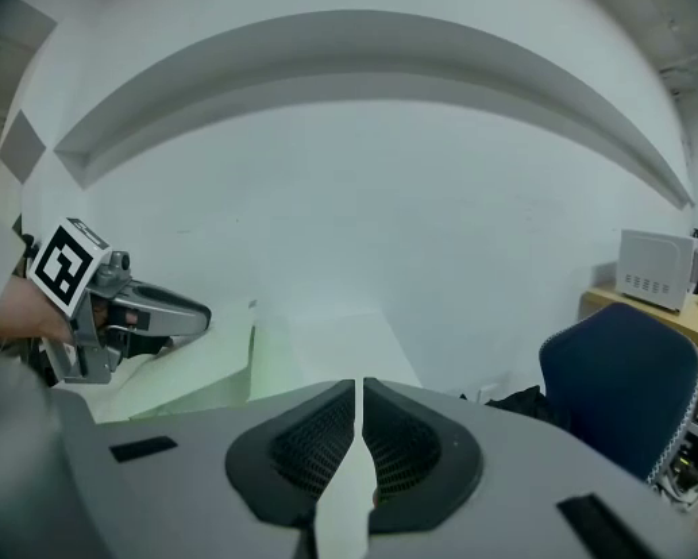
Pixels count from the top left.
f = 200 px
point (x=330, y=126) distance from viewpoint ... 0.427 meters
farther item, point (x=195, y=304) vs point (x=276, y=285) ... point (x=276, y=285)
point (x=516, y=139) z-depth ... 0.429 meters
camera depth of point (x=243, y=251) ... 0.486 meters
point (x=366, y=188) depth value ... 0.462 meters
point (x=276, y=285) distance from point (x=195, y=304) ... 0.283 meters
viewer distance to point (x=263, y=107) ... 0.409 meters
